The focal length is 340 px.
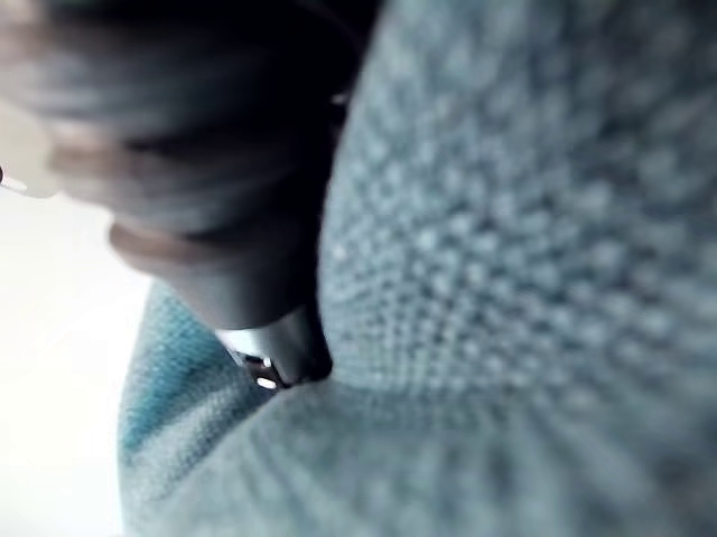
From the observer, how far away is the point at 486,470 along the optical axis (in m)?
0.050

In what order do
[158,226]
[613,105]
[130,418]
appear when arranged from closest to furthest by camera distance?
1. [613,105]
2. [158,226]
3. [130,418]

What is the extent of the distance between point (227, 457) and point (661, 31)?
0.103 meters

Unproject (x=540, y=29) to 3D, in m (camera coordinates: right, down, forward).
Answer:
(0.024, -0.032, 0.043)

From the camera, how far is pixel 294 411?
76 mm

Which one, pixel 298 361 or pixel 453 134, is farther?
pixel 298 361

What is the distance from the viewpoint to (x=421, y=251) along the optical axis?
0.059 meters

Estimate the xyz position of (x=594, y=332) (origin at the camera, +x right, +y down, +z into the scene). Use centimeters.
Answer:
(3.5, 0.7, 4.8)

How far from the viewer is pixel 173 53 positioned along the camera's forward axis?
51 mm

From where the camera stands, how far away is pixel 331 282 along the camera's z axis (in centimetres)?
6.9

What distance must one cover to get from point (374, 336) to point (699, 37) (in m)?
0.061

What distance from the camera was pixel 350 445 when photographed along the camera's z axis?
0.204 ft

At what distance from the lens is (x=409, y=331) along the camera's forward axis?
64 mm

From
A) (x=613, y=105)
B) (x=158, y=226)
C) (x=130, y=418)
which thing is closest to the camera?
(x=613, y=105)

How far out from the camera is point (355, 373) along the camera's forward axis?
73mm

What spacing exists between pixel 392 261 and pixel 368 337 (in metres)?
0.017

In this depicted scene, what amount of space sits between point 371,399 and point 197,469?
0.049m

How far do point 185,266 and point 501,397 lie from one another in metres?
0.064

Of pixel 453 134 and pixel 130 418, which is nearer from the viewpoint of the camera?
pixel 453 134

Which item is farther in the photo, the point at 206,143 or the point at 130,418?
the point at 130,418

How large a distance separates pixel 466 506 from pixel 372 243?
0.141 ft

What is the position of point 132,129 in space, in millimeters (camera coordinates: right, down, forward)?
(-36, -25, 56)

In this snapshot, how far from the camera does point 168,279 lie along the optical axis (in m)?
0.072
